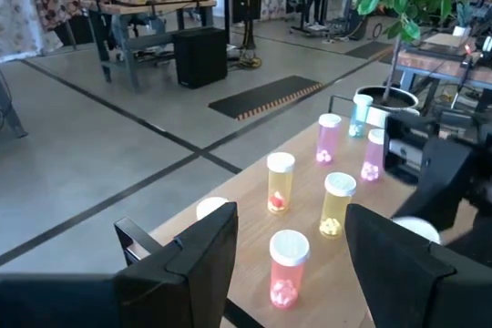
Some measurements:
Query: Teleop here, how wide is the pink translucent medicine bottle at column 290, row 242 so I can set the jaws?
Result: about 2.1 cm
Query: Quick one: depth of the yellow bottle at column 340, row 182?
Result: about 25.6 cm
